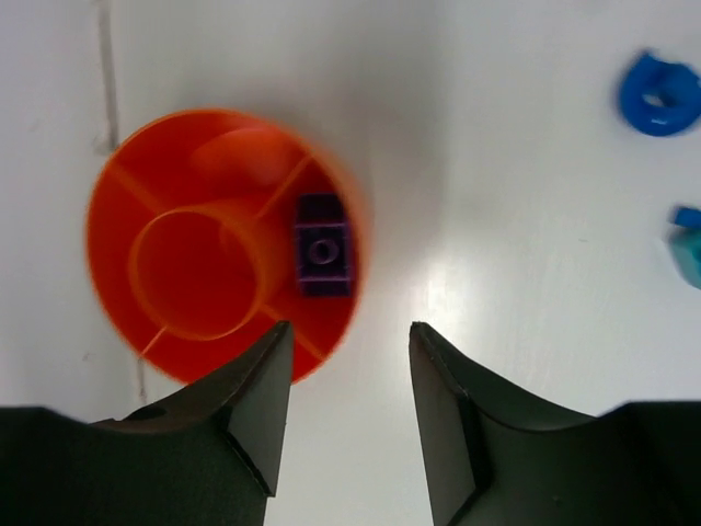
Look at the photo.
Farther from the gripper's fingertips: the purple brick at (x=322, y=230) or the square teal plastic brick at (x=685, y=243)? The square teal plastic brick
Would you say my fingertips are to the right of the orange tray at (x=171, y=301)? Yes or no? Yes
